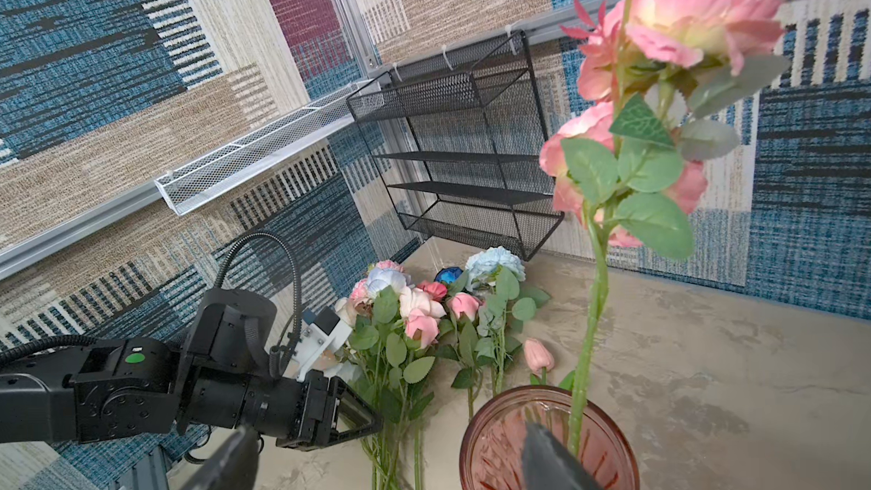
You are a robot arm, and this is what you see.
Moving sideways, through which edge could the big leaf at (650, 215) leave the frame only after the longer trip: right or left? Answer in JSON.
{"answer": "left"}
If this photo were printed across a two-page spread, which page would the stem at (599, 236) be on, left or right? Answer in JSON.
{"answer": "right"}
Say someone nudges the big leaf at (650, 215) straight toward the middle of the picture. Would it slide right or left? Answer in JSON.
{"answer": "left"}
